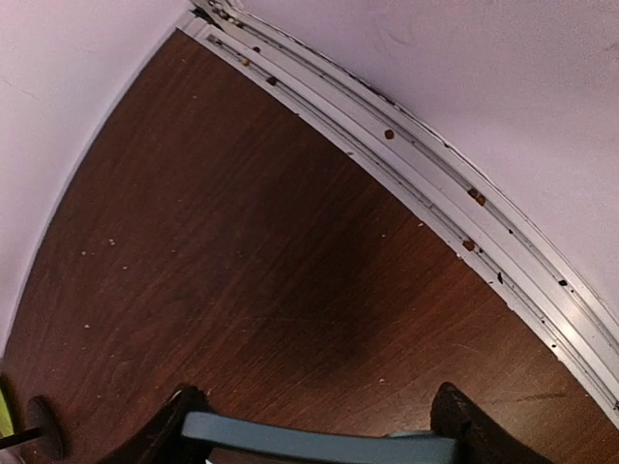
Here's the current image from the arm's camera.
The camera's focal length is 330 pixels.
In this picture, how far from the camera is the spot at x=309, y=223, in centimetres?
24
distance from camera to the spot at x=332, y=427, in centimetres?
22
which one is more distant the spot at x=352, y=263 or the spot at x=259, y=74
spot at x=259, y=74
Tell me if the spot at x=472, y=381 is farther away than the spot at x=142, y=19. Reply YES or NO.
NO
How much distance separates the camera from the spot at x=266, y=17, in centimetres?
31
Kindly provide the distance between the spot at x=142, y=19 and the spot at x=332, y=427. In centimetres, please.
46
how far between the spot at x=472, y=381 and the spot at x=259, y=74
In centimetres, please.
31
